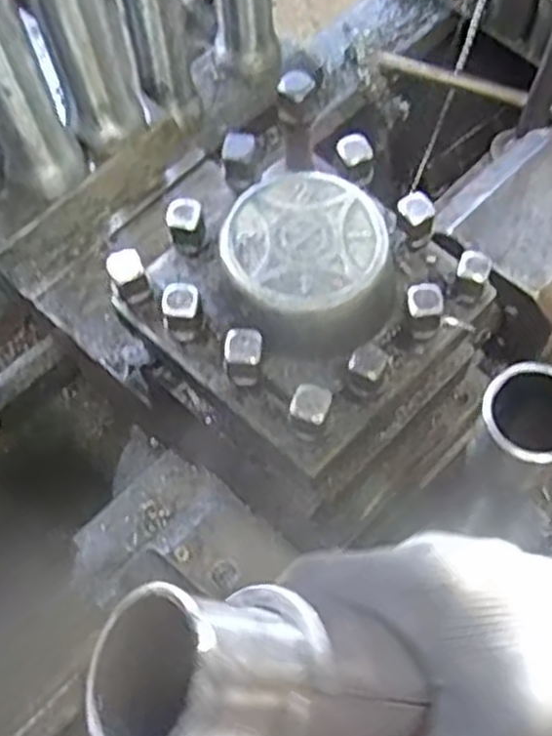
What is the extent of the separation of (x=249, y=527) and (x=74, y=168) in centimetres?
30.3

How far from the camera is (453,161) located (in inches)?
36.08

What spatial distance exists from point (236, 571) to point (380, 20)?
22.72 inches

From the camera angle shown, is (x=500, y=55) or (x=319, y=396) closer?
(x=319, y=396)

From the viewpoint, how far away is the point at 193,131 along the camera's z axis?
721 mm

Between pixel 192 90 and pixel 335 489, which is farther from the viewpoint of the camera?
pixel 192 90

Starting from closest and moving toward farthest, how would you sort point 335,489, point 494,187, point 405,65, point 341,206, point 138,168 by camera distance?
point 341,206
point 335,489
point 494,187
point 138,168
point 405,65

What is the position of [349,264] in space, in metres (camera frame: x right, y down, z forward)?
(0.037, -0.048, 0.384)

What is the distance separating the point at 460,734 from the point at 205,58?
2.107 ft

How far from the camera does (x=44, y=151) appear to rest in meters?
0.597

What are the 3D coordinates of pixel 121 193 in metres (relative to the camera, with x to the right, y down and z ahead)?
(-0.119, -0.133, 0.652)

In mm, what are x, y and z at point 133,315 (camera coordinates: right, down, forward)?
(-76, -25, 434)

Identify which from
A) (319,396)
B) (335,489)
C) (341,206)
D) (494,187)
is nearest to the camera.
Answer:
(319,396)

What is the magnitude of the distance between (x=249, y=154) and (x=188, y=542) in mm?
264

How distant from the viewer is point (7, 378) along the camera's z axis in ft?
2.092

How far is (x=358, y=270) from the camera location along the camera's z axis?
382 millimetres

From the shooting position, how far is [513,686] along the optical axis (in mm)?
238

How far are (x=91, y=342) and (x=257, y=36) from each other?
329 millimetres

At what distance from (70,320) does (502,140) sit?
420 mm

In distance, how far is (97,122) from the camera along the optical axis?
62.2cm

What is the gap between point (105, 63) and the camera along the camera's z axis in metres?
0.601

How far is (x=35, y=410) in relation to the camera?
71.0 cm

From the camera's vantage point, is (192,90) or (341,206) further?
(192,90)
